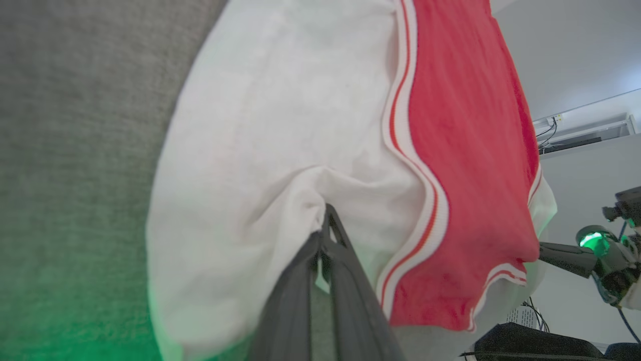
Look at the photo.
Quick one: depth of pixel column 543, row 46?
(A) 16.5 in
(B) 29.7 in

(B)

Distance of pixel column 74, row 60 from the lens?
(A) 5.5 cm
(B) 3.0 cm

(A)

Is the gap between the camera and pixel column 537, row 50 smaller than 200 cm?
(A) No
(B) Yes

(B)

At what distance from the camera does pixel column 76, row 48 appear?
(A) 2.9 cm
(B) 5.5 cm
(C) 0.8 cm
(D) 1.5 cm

(B)

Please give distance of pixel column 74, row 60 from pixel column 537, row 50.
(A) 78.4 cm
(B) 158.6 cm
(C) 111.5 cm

(C)

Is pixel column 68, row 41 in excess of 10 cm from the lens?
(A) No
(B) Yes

(A)

